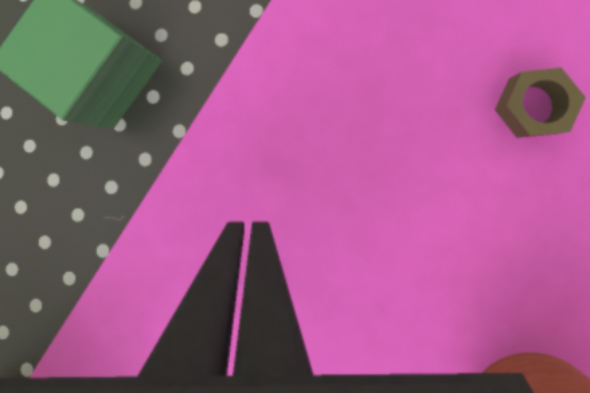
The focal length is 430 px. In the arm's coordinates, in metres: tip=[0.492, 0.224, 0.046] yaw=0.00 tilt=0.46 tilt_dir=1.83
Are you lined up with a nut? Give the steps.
Nut: at (558, 96)
Spot straight below the gripper: (258, 219)
Error right in the image ≈ 0.094 m
Error up in the image ≈ 0.038 m
Image right, in the arm's axes = (cos(yaw), sin(yaw)) = (cos(0.00), sin(0.00)) = (1.000, 0.000)
Image up, in the arm's axes = (-sin(yaw), cos(yaw)) = (0.000, 1.000)
Move = error right × image right + error up × image up = 0.094 × (1.000, 0.000) + 0.038 × (0.000, 1.000) = (0.094, 0.038) m
Goal = tip + move = (0.492, 0.224) + (0.094, 0.038) = (0.586, 0.262) m
Length of the move = √(0.094² + 0.038²) = 0.101 m
Lined up (within 0.02 m)? 0.101 ≥ 0.02, so no
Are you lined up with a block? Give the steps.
Block: at (74, 61)
Spot straight below the gripper: (258, 219)
Error right in the image ≈ -0.050 m
Error up in the image ≈ 0.049 m
Image right, in the arm's axes = (cos(yaw), sin(yaw)) = (cos(0.00), sin(0.00)) = (1.000, 0.000)
Image up, in the arm's axes = (-sin(yaw), cos(yaw)) = (0.000, 1.000)
Move = error right × image right + error up × image up = -0.050 × (1.000, 0.000) + 0.049 × (0.000, 1.000) = (-0.050, 0.049) m
Goal = tip + move = (0.492, 0.224) + (-0.050, 0.049) = (0.442, 0.273) m
Length of the move = √((-0.050)² + 0.049²) = 0.070 m
Lined up (within 0.02 m)? 0.070 ≥ 0.02, so no
